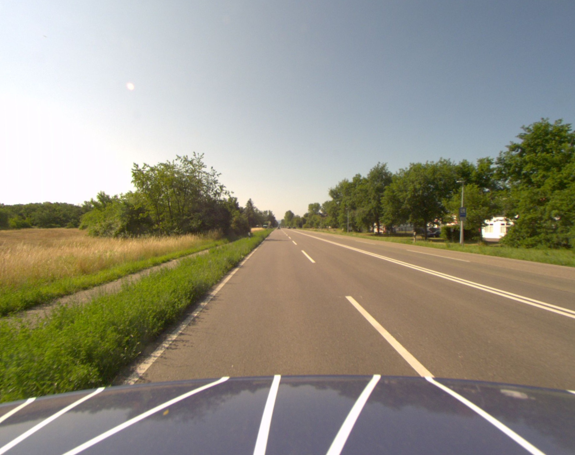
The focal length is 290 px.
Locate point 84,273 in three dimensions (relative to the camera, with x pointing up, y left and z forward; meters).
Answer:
(-1.57, 7.02, 9.86)

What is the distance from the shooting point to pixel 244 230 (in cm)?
5263

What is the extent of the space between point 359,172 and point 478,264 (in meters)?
64.7

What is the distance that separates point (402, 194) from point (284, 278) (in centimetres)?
3463

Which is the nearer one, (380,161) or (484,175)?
(484,175)

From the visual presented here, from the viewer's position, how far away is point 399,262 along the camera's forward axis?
41.2 feet

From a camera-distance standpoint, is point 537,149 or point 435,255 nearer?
point 435,255

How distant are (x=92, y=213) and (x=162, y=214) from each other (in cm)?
4862

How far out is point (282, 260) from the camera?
13.7 meters

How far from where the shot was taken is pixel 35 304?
20.9 ft

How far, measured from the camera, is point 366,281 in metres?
8.59

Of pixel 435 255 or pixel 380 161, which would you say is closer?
pixel 435 255

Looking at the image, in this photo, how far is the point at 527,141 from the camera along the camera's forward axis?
29.6m

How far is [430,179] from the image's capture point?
37.9 meters

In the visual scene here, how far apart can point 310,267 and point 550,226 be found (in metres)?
22.5

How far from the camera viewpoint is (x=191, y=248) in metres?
21.2

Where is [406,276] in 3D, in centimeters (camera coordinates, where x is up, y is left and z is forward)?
(-151, -360, 911)

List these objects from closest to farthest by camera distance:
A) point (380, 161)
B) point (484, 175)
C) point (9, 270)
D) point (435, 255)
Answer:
point (9, 270)
point (435, 255)
point (484, 175)
point (380, 161)

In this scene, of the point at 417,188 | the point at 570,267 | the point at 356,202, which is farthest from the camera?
the point at 356,202

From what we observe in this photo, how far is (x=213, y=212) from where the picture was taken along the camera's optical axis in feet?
115

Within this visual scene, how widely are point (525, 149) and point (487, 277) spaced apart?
92.7ft

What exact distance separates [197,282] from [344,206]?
231 ft

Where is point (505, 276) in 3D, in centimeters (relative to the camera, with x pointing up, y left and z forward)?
(-156, -692, 963)
